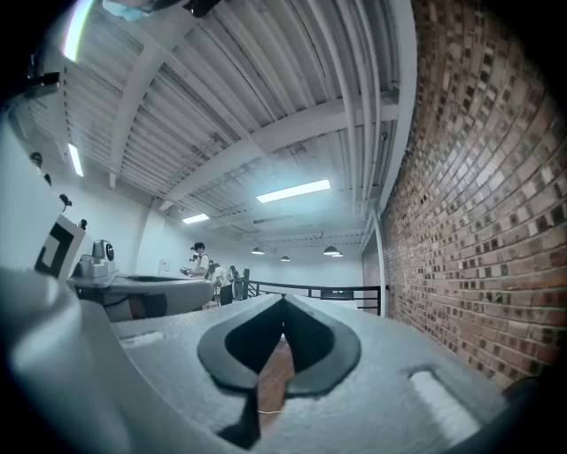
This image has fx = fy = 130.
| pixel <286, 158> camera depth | 2.06 meters. |
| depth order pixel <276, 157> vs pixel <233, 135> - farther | Pixel <276, 157>. |
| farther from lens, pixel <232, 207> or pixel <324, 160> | Pixel <232, 207>. |
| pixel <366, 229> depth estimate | 3.71 meters. |
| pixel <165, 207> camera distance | 3.05 meters. |
